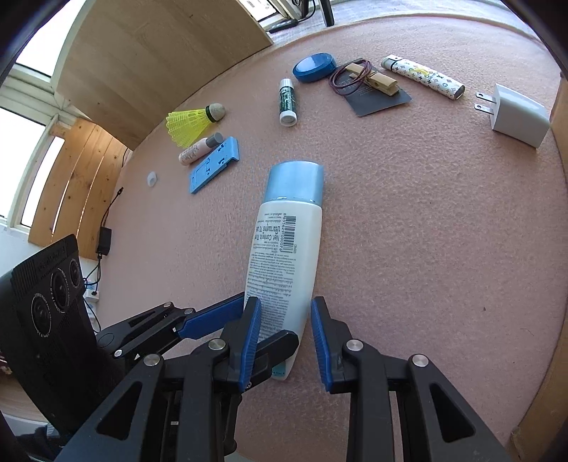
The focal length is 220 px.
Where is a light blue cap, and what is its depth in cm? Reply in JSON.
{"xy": [293, 180], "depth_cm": 13.5}
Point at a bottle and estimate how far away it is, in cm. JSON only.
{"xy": [284, 249], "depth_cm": 12.8}
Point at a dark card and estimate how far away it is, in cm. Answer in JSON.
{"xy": [367, 100], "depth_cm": 14.7}
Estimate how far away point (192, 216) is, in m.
0.233
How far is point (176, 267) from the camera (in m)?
0.230
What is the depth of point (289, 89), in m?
0.185
